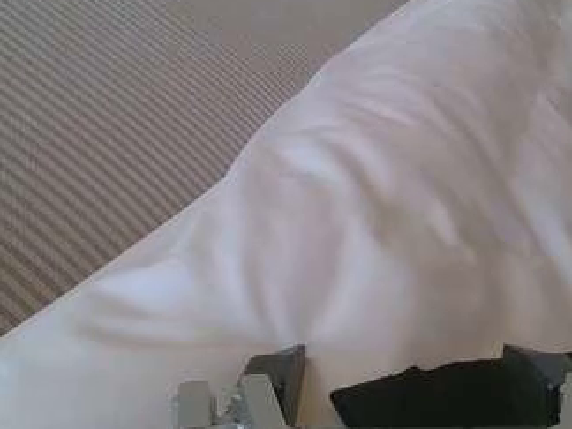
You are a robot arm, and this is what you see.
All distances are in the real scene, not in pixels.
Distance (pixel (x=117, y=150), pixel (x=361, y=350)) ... 332 mm
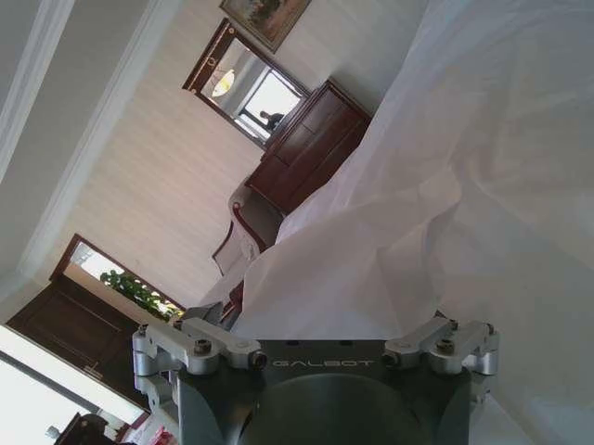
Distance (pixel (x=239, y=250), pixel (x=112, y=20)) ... 2385 mm
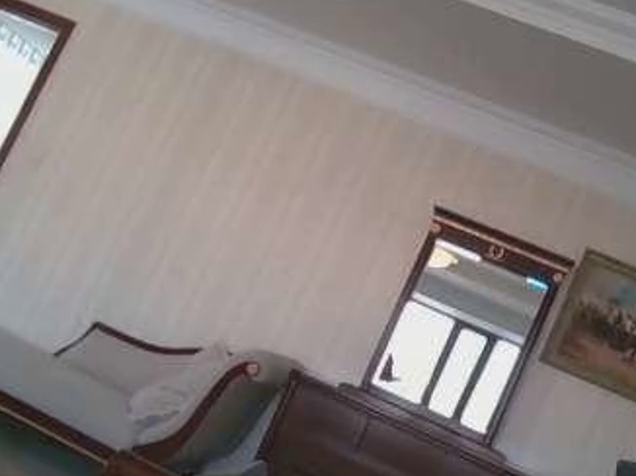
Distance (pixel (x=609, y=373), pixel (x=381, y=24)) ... 1971 mm
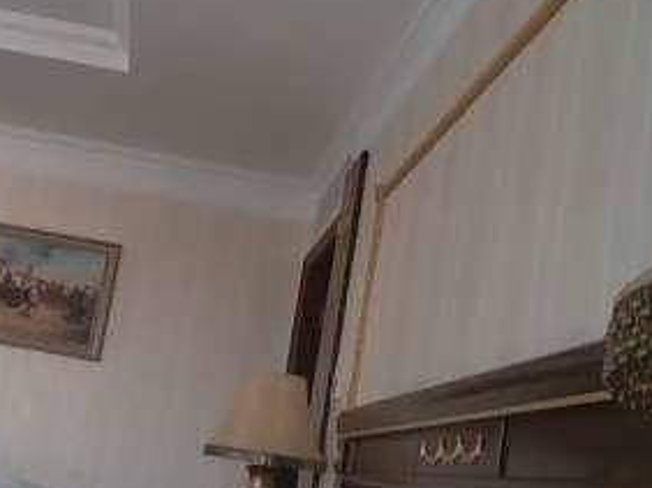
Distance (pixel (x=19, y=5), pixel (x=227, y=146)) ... 1253 mm
